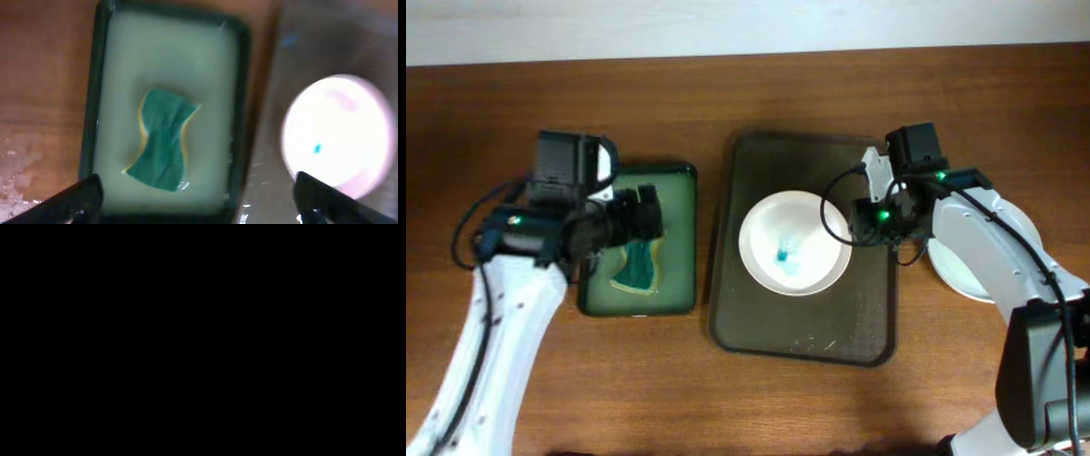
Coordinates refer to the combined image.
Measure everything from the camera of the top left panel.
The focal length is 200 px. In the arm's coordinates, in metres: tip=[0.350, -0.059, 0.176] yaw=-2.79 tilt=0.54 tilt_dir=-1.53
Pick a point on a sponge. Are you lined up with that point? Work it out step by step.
Sponge: at (163, 138)
Spot straight below the gripper: (175, 145)
Offset right in the image ~ -0.015 m
Offset up in the image ~ 0.010 m
Image right, in the arm's axes = (cos(yaw), sin(yaw)) = (cos(-2.79), sin(-2.79)) = (-0.939, -0.344)
Image up, in the arm's axes = (-sin(yaw), cos(yaw)) = (0.344, -0.939)
Move = offset right * image right + offset up * image up = -0.015 * (-0.939, -0.344) + 0.010 * (0.344, -0.939) = (0.018, -0.004) m
New position = tip + move = (0.350, -0.059) + (0.018, -0.004) = (0.368, -0.063) m
Length of the move = sqrt(0.018**2 + (-0.004)**2) = 0.018 m
Lined up (within 0.02 m)? 0.018 < 0.02, so yes
